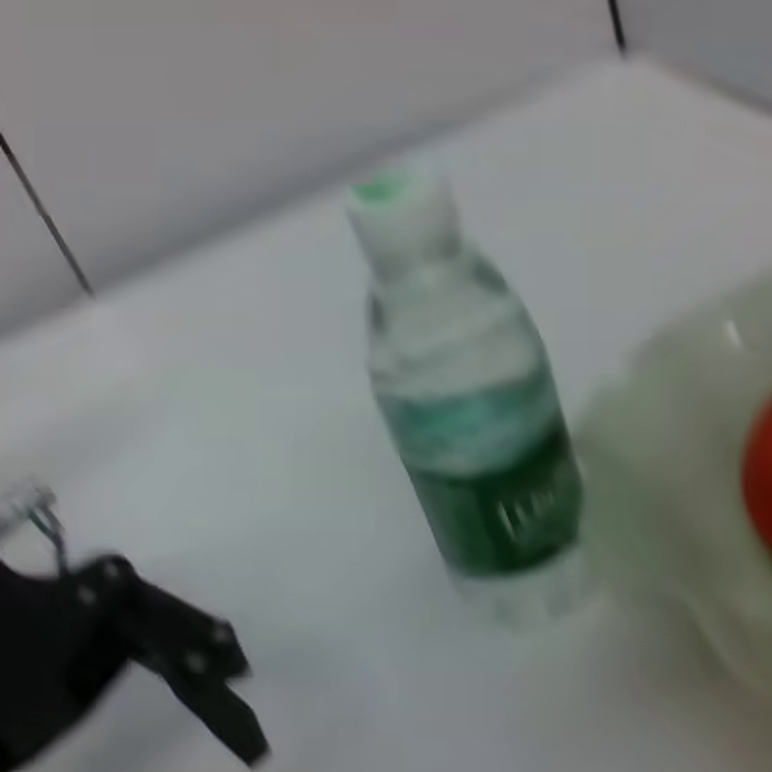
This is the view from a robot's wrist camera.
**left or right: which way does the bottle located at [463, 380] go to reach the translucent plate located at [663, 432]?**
right

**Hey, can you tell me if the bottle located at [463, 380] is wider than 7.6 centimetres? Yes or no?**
No

